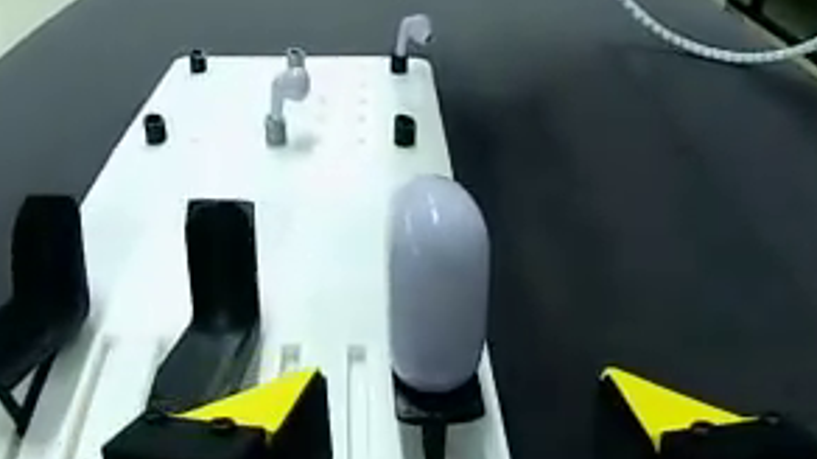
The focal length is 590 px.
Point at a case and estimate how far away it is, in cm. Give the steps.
Pixel: (437, 275)
Edge pixels: (387, 284), (488, 284)
Size in pixels = 488 − 387 = 101 px
Actual size ≈ 2.1 cm
Distance = focal length × actual size / size in pixels = 590 × 2.1 / 101 = 12.3 cm
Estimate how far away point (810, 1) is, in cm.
268.7
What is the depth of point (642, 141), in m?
0.31
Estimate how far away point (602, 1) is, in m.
0.55
